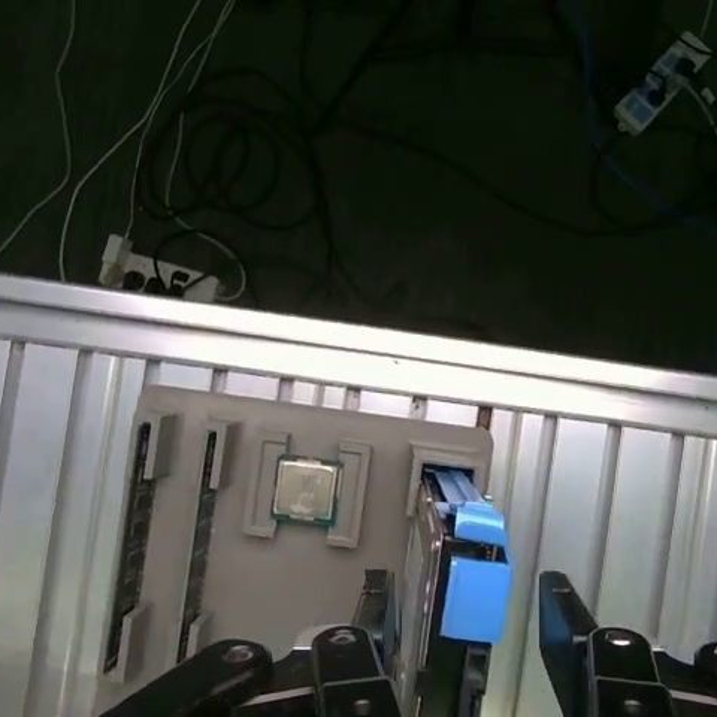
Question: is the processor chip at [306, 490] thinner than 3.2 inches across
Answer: yes

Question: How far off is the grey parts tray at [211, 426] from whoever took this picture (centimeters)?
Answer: 32.0 centimeters

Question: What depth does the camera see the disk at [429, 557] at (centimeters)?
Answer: 21.4 centimeters

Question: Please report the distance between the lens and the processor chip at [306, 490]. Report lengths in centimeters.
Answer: 33.1 centimeters

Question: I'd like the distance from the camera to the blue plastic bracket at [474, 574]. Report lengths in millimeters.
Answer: 195 millimeters

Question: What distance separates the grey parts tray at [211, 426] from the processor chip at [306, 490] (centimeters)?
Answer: 6.3 centimeters

